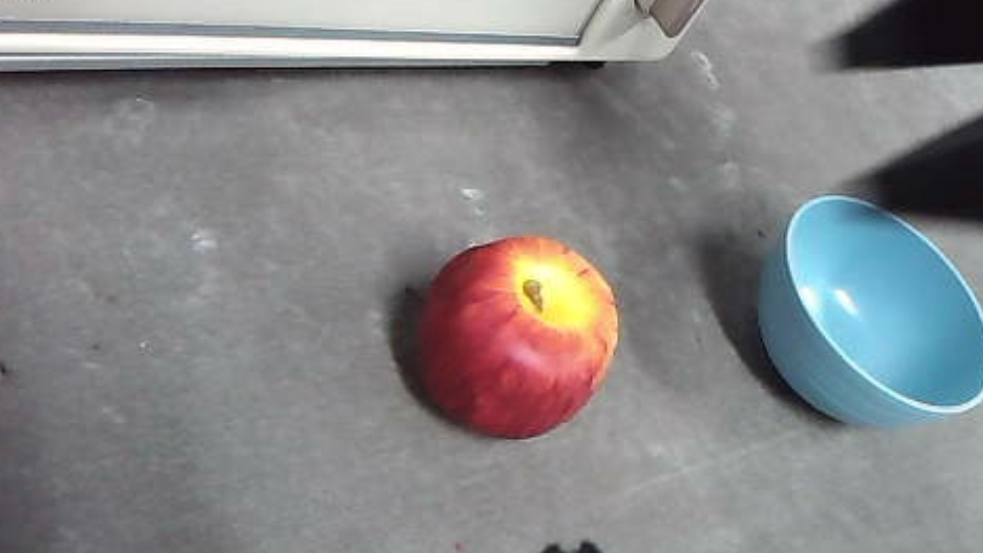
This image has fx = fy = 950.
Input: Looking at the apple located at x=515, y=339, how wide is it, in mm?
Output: The apple located at x=515, y=339 has a width of 76 mm.
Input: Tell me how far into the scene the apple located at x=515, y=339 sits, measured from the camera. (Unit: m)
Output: Relative to the camera, the apple located at x=515, y=339 sits at a depth of 0.335 m.
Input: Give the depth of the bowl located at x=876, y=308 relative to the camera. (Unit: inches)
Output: Measured from the camera, the bowl located at x=876, y=308 is 19.9 in away.
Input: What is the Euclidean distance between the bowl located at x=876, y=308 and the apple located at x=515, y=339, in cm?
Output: The segment joining the bowl located at x=876, y=308 and the apple located at x=515, y=339 has a length of 25.0 cm.
